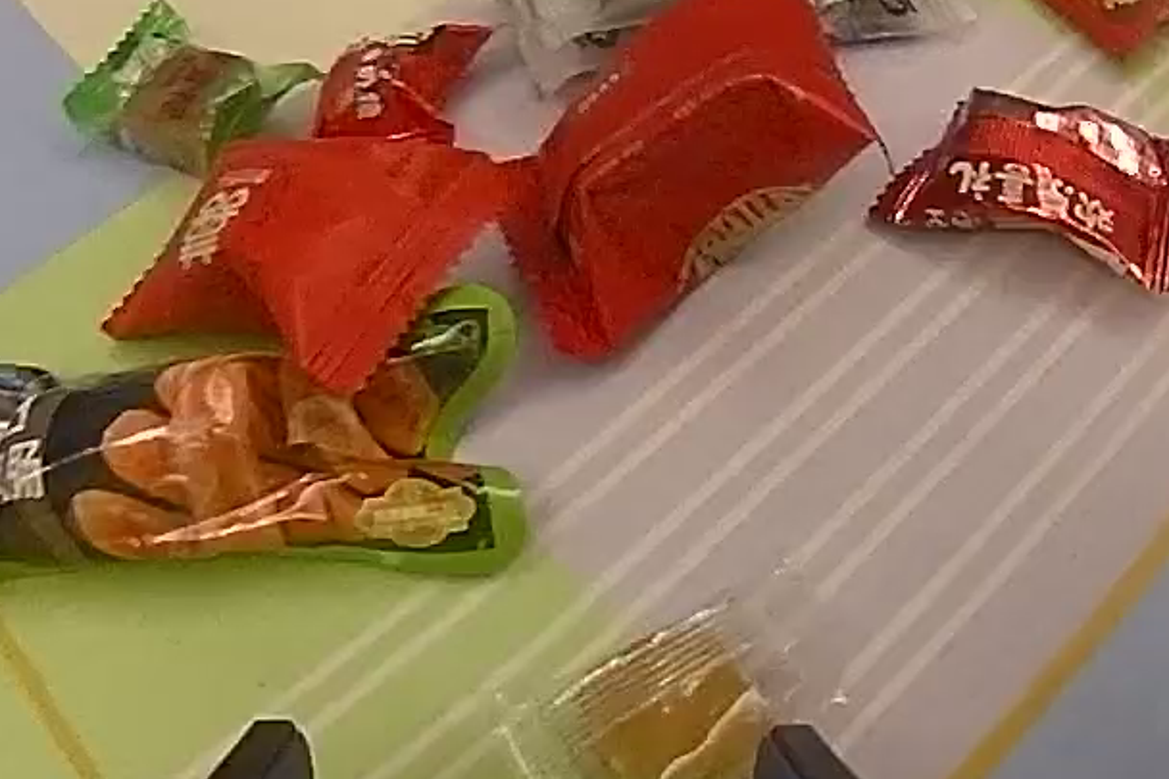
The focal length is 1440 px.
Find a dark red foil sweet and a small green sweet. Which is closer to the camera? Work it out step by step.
Dark red foil sweet: pixel (1043, 189), depth ≈ 22.1 cm
Small green sweet: pixel (168, 93), depth ≈ 25.3 cm
Depths: 22.1 < 25.3
Closer: dark red foil sweet
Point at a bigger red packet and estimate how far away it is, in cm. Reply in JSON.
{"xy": [687, 160], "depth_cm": 21.4}
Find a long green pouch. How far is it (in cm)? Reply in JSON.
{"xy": [158, 491], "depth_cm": 19.5}
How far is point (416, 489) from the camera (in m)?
0.199
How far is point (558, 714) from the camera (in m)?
0.192
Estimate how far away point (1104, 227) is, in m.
0.217
